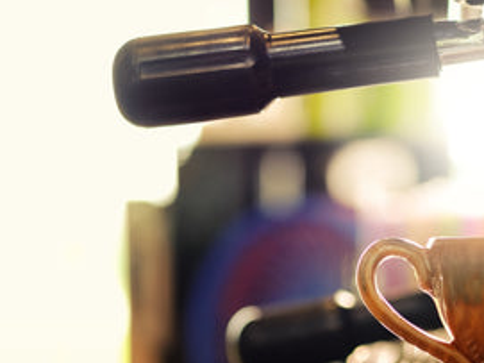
- distance camera the machine lever at column 263, row 67
Answer in a sentence.
- It's about 50.0 centimeters away.
- From the camera, how far is the cup handle at column 393, row 315? Tell me briefly.
- Close to 51.7 centimeters.
- What distance separates the cup handle at column 393, row 315 from the machine lever at column 263, row 67? Answer in a sentence.
- It comes to 10.1 centimeters.
- between point column 293, row 317 and point column 218, row 75 which is further from camera
Answer in a sentence.
- Point column 293, row 317 is the farther one.
- please estimate depth for point column 204, row 88
Tell me briefly.
- Roughly 49.0 centimeters from the viewpoint.
- Distance from point column 218, row 75 to point column 438, row 253? Tell me briefly.
- Approximately 9.9 centimeters.
